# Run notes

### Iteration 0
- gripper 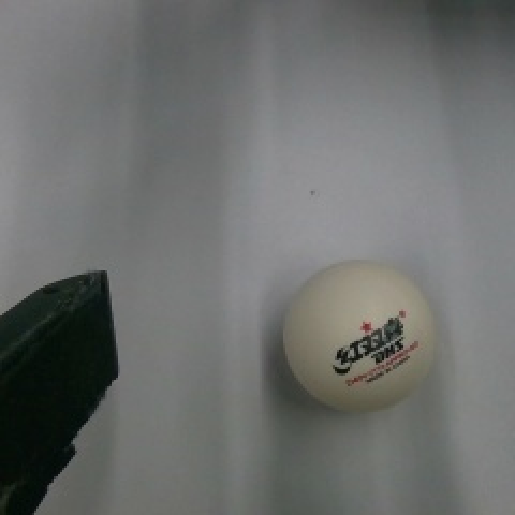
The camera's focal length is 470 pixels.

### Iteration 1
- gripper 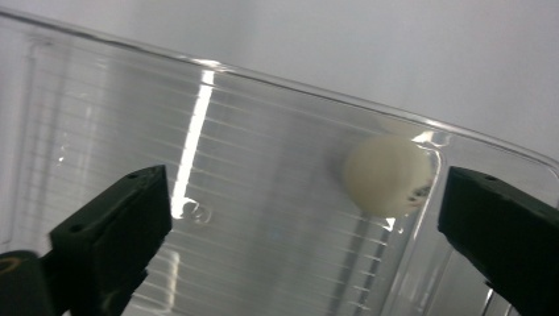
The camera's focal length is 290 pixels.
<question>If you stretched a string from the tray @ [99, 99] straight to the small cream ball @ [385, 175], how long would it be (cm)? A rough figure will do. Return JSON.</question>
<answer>{"answer_cm": 17}</answer>
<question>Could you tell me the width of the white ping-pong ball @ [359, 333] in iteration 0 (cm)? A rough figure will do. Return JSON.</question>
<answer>{"answer_cm": 4}</answer>
